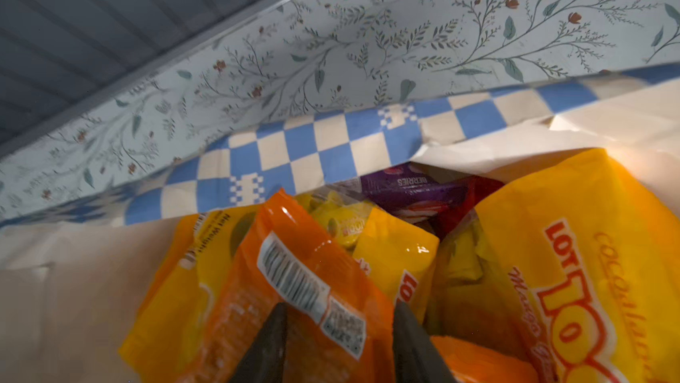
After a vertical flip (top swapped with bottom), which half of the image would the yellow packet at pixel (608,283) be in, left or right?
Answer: Right.
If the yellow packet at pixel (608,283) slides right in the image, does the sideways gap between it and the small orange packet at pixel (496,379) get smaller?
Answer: No.
